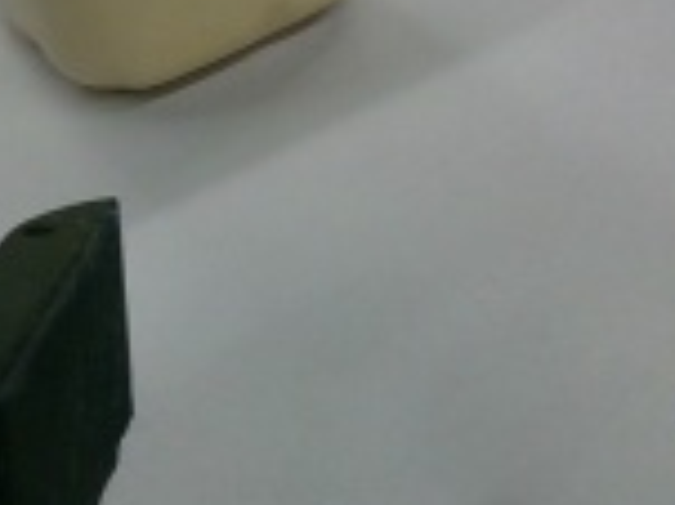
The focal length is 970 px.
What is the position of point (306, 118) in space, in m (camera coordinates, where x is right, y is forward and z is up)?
(-0.007, 0.223, 0.031)

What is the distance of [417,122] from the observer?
0.721ft

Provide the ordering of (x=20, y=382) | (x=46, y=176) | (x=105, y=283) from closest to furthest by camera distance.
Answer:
(x=20, y=382)
(x=105, y=283)
(x=46, y=176)

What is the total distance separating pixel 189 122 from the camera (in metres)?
0.22

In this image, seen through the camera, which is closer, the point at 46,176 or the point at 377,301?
the point at 377,301

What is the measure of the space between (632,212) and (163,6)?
0.351 ft

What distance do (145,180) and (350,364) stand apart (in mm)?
66

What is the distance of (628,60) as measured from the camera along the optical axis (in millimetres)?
232

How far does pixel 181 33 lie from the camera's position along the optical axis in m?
0.21

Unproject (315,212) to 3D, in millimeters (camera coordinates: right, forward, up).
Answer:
(-5, 203, 9)

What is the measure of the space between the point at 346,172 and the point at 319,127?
0.052 feet

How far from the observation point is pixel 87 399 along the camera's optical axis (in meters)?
0.09

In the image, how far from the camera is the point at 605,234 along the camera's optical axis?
196mm

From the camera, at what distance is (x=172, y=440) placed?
169 mm

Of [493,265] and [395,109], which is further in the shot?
[395,109]

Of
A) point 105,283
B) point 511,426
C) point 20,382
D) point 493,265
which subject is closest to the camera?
point 20,382

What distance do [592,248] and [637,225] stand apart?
1.1cm

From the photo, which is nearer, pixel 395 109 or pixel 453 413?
pixel 453 413

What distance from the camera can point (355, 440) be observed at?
0.550ft

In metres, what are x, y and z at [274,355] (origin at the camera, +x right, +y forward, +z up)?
(-0.011, 0.180, -0.019)

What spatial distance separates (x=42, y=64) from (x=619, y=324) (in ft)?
0.50

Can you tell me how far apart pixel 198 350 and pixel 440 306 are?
46mm

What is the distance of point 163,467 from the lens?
0.544 feet
